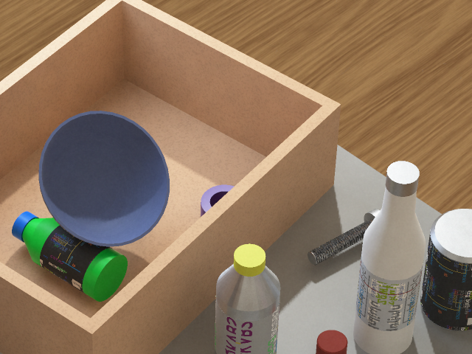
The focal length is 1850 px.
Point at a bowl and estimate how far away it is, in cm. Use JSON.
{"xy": [104, 178], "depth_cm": 191.9}
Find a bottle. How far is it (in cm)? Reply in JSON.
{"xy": [71, 257], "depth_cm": 186.4}
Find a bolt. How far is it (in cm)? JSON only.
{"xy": [341, 240], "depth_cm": 192.9}
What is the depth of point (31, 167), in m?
2.020
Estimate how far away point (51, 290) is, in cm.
189.5
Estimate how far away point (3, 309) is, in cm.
178.4
